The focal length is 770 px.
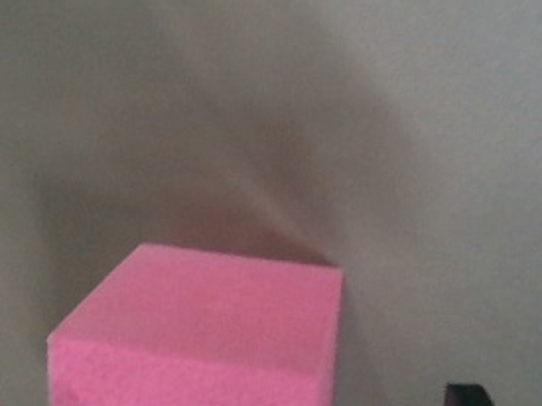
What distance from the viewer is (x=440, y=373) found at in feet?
0.72

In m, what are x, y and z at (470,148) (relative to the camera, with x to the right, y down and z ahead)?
(0.050, -0.014, 0.193)

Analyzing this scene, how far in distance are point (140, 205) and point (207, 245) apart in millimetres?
22

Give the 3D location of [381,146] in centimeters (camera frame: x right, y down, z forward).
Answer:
(2.8, -1.5, 19.7)

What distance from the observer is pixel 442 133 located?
19.3 centimetres

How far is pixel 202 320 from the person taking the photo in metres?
0.17

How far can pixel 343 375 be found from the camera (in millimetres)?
224

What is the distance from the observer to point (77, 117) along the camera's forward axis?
0.688 feet

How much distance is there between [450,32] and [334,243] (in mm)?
64

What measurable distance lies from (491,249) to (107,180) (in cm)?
10.6

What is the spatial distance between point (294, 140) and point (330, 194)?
0.68 inches

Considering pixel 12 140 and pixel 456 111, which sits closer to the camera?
pixel 456 111

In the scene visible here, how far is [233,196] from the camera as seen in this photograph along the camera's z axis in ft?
0.69

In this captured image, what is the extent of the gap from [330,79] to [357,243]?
0.05 m

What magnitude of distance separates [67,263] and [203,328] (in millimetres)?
80

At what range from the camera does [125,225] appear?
0.722 feet

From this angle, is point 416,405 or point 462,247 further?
point 416,405

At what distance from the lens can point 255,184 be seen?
0.21 m

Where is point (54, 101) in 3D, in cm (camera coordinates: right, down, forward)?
(-6.0, -2.8, 20.9)

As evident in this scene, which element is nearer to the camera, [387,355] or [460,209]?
[460,209]

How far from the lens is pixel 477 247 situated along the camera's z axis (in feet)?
0.66
